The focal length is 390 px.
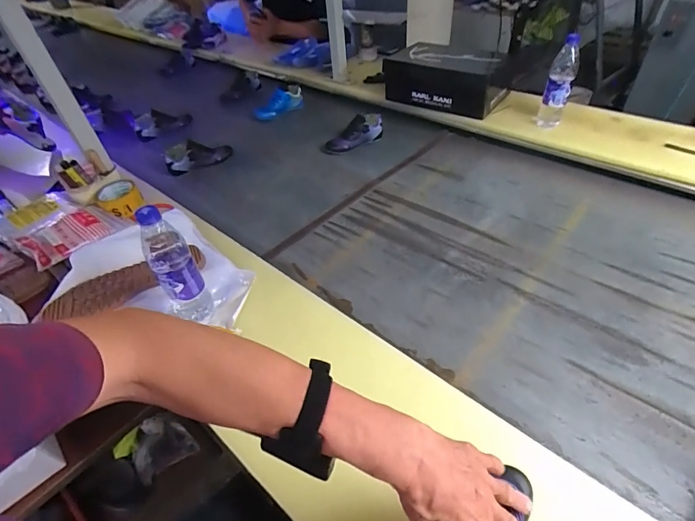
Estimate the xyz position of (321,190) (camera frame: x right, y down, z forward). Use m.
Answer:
(-0.067, -0.185, 1.027)

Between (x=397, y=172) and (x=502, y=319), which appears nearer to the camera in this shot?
(x=502, y=319)

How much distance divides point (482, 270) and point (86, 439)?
3.011ft

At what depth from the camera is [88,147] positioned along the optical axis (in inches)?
34.13

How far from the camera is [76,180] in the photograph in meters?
0.88

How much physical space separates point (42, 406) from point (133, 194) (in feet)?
2.52

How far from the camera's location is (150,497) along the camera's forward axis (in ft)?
3.52

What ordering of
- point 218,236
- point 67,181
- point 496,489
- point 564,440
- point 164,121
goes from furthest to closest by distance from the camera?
point 164,121 > point 67,181 > point 218,236 > point 564,440 > point 496,489

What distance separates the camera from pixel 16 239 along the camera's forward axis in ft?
2.63

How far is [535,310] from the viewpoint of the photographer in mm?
723

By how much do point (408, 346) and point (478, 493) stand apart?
0.34 m

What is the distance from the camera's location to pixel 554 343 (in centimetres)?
66.5

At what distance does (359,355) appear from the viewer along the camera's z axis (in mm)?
620

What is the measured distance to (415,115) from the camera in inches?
49.61

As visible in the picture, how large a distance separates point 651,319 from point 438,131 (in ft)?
2.58

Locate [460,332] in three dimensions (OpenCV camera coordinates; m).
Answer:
(0.200, 0.129, 0.691)

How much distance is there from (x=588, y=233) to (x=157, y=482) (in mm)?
1292

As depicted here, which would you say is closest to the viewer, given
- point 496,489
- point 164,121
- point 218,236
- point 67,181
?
point 496,489

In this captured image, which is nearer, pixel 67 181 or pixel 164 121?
pixel 67 181

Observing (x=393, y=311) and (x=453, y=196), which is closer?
(x=393, y=311)

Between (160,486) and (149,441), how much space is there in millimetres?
139

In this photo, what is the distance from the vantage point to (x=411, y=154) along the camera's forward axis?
1152 mm

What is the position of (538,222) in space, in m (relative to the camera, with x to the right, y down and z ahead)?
(0.445, -0.088, 0.907)
